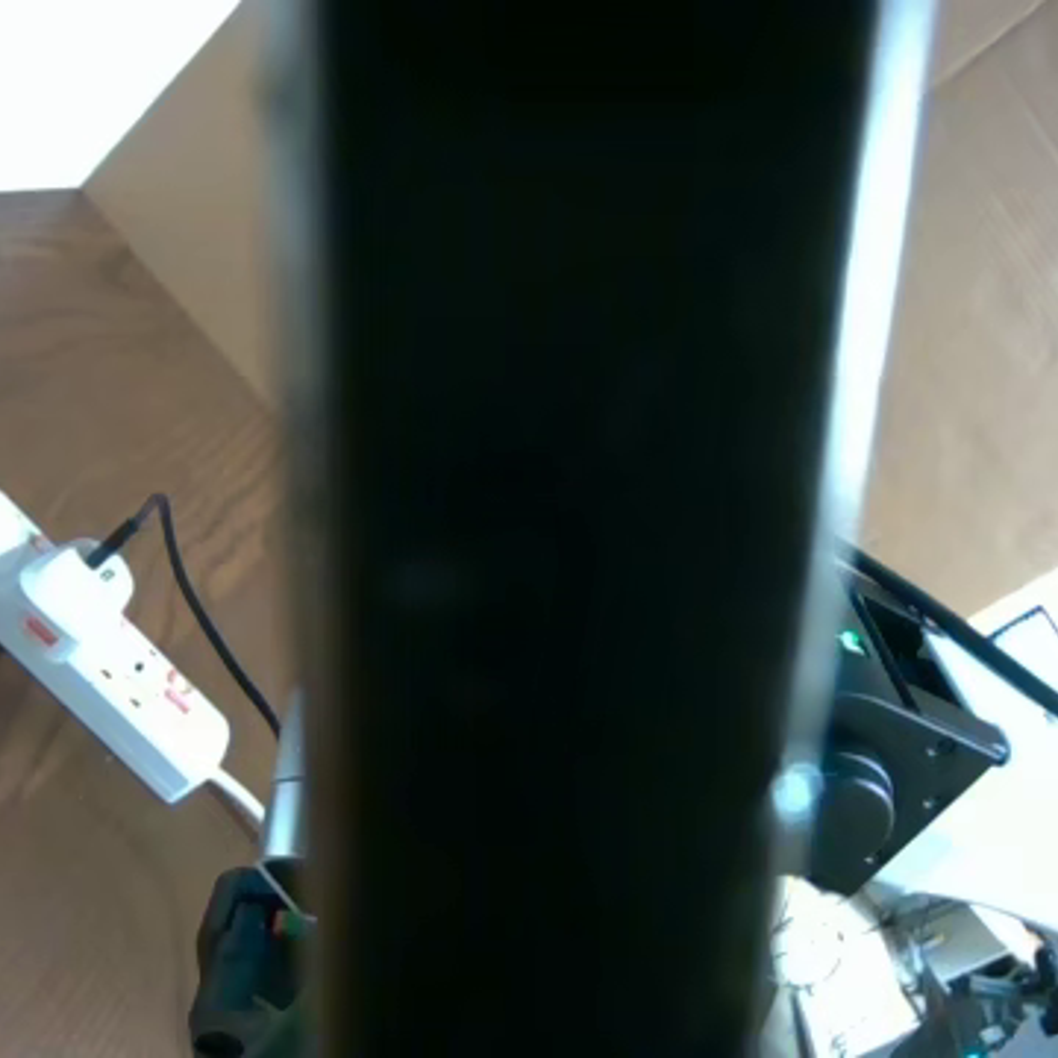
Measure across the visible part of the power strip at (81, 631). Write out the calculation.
Physical span ≈ 7.0 cm
Edge pixels: (38, 677), (131, 579)
Apparent span = √((131 − 38)² + (677 − 579)²) = 135 px
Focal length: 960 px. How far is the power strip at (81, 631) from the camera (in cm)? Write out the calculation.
Distance = focal length × physical span / apparent span = 960 × 7.0 / 135 = 49.8 cm
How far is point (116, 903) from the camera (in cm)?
47.2
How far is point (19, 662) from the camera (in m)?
0.509
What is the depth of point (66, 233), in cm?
80.0
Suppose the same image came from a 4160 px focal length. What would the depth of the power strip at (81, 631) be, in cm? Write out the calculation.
Distance = focal length × physical span / apparent span = 4160 × 7.0 / 135 = 215.7 cm
